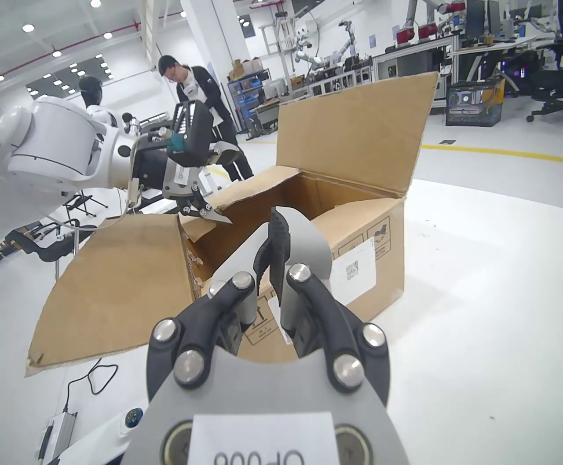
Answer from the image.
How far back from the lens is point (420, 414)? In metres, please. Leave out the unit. 0.19
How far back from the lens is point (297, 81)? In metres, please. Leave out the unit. 5.05
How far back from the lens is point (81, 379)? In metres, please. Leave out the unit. 1.05
